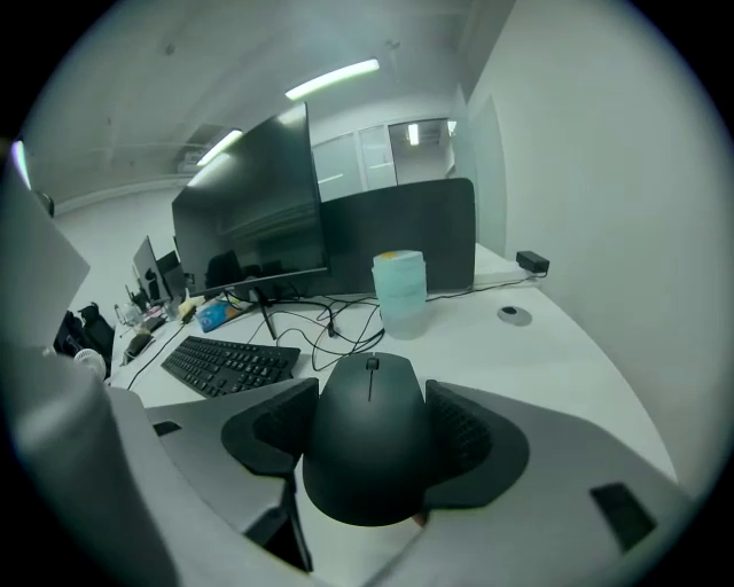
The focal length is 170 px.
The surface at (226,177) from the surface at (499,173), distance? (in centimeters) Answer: 255.2 cm.
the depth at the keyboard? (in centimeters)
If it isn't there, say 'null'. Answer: 25.1 cm.
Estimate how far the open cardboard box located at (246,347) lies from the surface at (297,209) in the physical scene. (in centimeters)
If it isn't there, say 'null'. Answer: null
